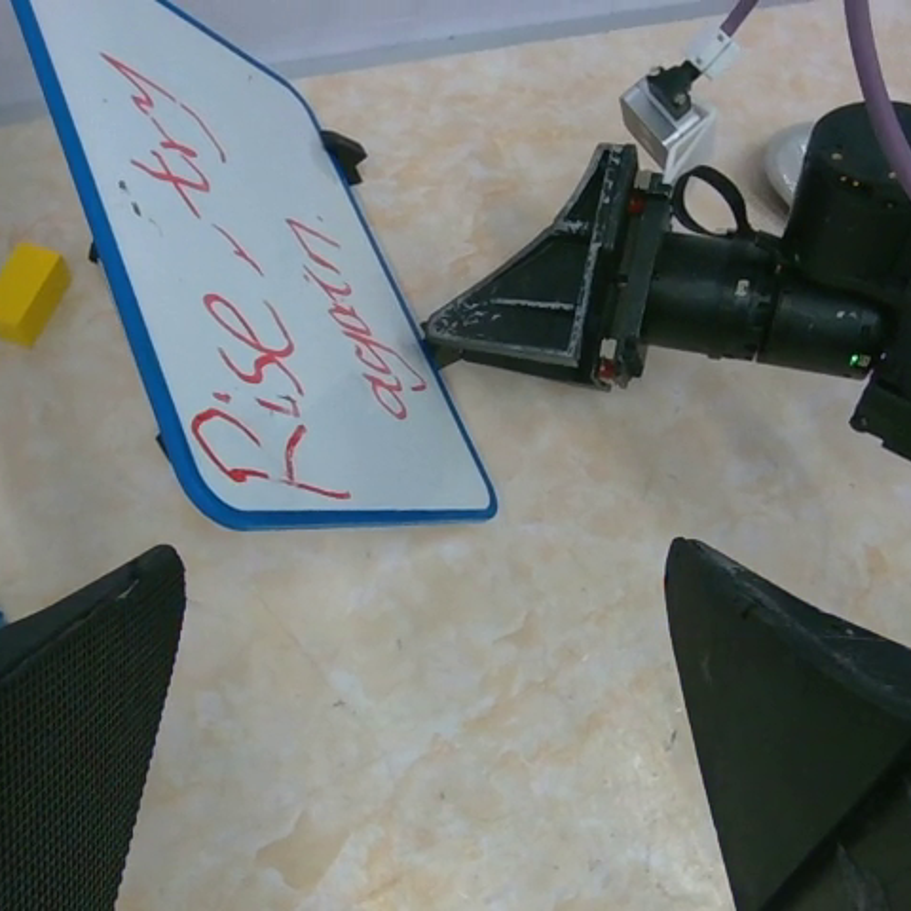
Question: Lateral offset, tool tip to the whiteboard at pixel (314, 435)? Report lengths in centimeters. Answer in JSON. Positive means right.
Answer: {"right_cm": -4.3}

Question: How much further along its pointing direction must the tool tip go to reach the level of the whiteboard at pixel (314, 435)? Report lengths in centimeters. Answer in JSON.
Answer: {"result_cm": 12.8}

